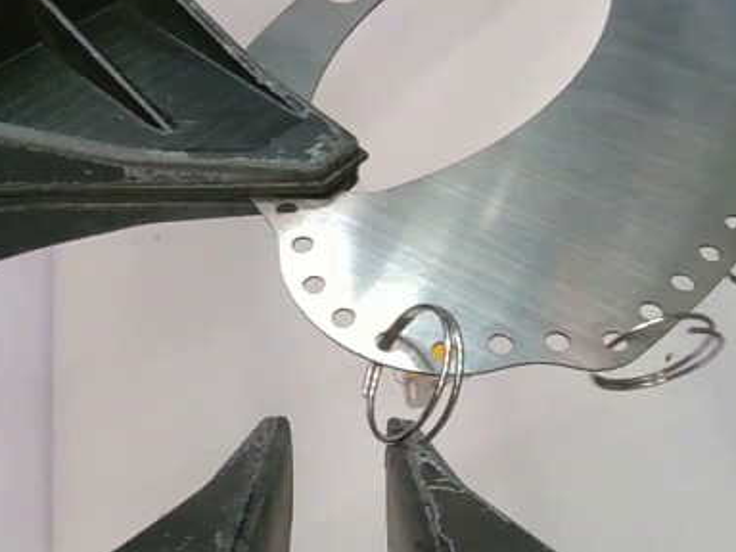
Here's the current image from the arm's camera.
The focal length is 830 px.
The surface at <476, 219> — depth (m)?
0.156 meters
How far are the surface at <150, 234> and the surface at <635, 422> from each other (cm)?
52.6 centimeters
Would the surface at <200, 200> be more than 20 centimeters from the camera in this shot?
no
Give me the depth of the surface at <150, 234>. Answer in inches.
31.0 inches
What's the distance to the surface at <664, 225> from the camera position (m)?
0.152 meters
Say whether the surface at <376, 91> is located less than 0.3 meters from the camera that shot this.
no
